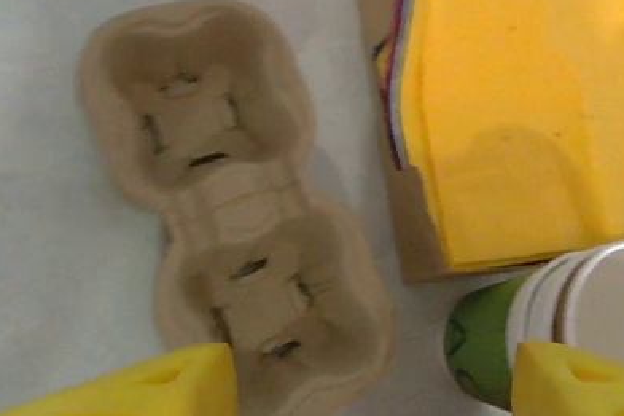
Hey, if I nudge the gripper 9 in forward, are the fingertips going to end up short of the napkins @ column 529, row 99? yep
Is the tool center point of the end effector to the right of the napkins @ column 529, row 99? nope
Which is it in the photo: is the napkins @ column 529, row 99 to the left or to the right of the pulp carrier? right
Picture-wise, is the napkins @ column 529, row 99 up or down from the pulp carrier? up
